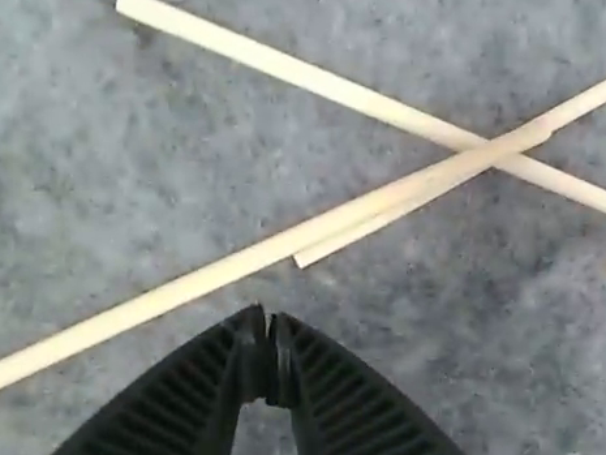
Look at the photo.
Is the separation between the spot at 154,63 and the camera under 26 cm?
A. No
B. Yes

B.

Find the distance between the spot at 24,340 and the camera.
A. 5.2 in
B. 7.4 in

A.

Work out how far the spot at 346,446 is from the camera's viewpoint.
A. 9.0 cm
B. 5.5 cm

A.

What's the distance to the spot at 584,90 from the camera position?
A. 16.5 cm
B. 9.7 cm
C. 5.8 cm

A.

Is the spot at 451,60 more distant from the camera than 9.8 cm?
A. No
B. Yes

B.

